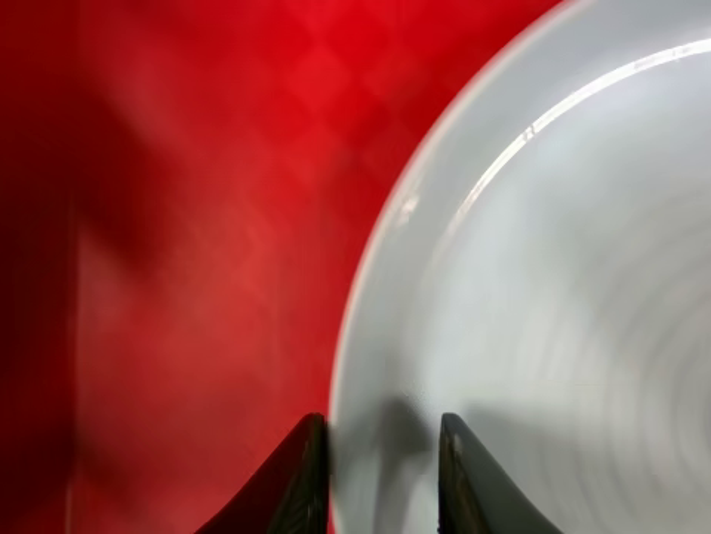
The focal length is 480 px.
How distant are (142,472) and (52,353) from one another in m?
0.034

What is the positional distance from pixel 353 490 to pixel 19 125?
107mm

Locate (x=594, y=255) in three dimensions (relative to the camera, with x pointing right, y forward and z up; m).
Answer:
(0.051, 0.099, 0.002)

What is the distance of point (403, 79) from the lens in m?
0.107

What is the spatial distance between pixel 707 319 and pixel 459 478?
68 mm

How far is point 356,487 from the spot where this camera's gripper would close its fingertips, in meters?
0.015

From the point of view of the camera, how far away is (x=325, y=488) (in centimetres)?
8.9

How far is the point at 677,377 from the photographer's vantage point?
0.097 metres

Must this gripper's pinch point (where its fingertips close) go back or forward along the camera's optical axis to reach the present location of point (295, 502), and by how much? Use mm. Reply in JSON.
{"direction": "back", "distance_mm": 28}

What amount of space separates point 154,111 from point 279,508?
9.2 centimetres

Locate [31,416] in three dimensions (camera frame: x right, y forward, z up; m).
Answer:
(-0.072, 0.111, -0.033)

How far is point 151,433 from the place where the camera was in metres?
0.114

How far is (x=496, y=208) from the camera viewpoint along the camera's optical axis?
3.93 inches

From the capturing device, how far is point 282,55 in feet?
0.361

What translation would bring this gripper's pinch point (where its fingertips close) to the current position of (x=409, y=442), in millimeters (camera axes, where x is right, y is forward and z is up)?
(7, 7, -4)

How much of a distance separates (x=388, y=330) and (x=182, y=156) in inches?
2.41

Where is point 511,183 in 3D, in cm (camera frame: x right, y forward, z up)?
(3.3, 9.9, 1.8)

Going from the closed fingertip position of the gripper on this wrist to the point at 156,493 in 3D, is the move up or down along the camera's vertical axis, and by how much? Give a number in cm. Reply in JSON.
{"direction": "down", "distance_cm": 1.8}

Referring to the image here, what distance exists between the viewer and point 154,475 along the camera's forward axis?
113 millimetres

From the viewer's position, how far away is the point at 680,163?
95 millimetres

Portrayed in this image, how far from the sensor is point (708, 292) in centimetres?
9.6
